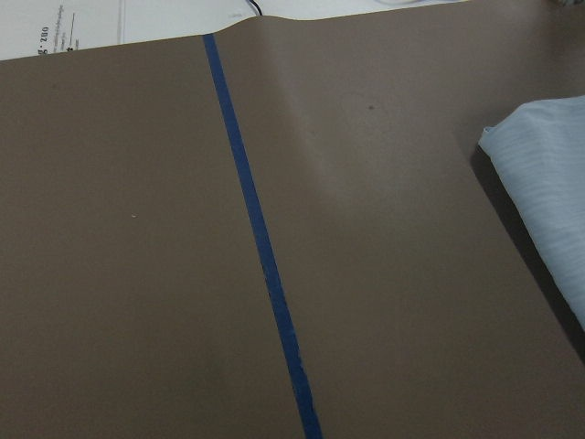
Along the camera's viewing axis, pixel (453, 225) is 12.7 inches out.
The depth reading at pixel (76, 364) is 10.2 inches.
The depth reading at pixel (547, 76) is 15.9 inches.
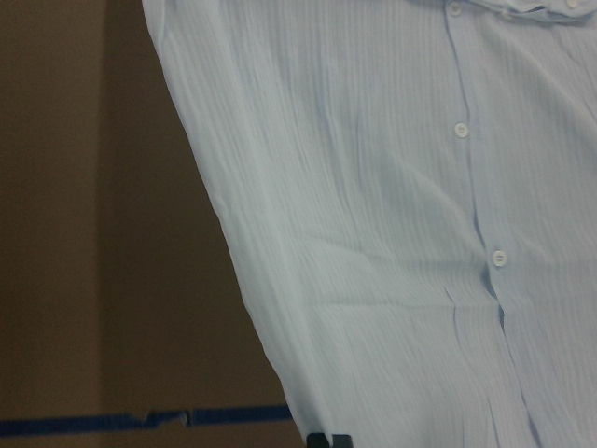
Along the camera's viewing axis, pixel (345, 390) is 8.9 inches out.
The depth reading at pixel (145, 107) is 12.3 inches.
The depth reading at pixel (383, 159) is 12.7 inches.
